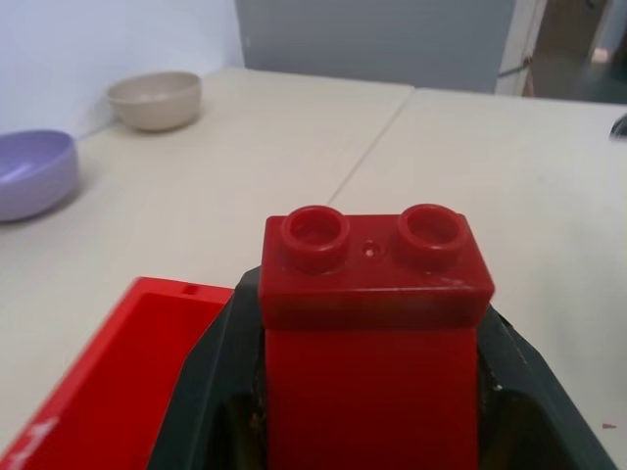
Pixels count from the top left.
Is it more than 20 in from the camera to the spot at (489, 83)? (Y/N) Y
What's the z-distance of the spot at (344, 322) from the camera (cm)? about 6.2 cm
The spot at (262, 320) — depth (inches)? about 2.7 in
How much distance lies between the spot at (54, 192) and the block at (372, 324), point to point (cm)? about 43.9 cm
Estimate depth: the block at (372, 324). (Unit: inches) about 2.5 in
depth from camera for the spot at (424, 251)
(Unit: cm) about 6.1 cm
